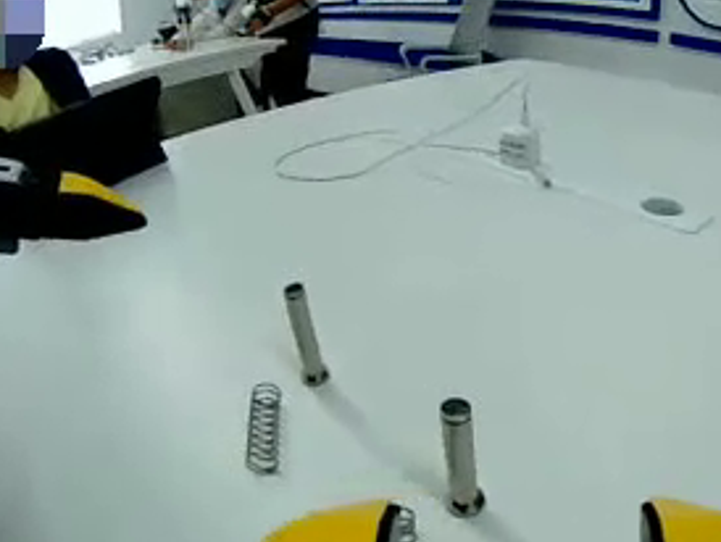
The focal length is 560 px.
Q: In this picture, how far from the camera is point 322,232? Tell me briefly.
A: The depth is 475 mm.
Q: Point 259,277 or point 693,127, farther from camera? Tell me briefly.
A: I think point 693,127.
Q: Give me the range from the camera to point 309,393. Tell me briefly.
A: It's roughly 299 mm from the lens.
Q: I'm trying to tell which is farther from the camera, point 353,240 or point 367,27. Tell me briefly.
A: It's point 367,27.
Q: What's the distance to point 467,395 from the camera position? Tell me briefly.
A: Somewhere near 278 mm.
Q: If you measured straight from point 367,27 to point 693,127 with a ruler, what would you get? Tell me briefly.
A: That's roughly 3533 mm.
